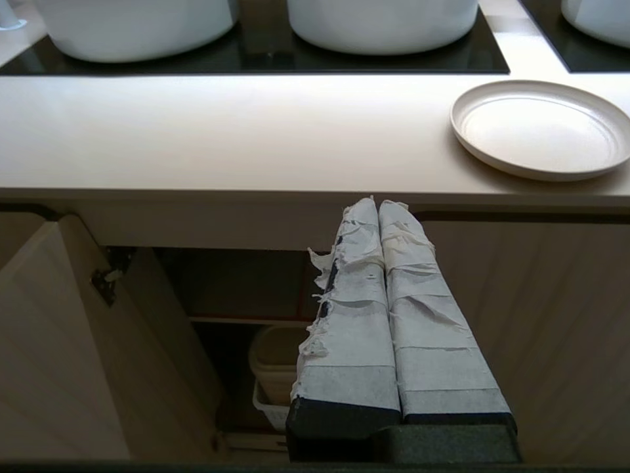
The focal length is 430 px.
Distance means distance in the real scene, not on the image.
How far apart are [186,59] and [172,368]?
1.759 feet

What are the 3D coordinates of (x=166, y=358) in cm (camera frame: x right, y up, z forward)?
(-26.1, -21.5, 76.1)

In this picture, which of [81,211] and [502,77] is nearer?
[81,211]

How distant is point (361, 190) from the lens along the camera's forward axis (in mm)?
442

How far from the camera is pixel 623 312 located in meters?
0.535

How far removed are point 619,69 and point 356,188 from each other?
18.72 inches

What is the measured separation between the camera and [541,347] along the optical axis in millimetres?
615

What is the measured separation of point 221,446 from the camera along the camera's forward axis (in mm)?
1053

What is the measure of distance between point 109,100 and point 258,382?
66.2 cm

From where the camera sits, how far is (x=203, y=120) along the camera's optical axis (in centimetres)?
56.8

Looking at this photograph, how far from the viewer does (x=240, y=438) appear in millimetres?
1077

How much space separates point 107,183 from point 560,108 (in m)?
0.549

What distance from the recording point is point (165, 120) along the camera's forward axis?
1.883ft

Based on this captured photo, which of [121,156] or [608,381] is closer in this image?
[121,156]

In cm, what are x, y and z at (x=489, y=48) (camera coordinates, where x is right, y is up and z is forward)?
(28.3, 30.3, 67.5)

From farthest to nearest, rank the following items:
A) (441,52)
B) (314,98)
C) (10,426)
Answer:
1. (441,52)
2. (314,98)
3. (10,426)

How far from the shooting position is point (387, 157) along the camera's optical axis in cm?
48.1

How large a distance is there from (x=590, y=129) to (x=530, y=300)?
0.734ft

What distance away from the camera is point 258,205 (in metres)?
0.469

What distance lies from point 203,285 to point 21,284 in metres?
0.458

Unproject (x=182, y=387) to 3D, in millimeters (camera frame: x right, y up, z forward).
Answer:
(-255, -293, 834)

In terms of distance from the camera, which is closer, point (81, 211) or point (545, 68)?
point (81, 211)

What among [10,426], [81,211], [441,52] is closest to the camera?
[10,426]
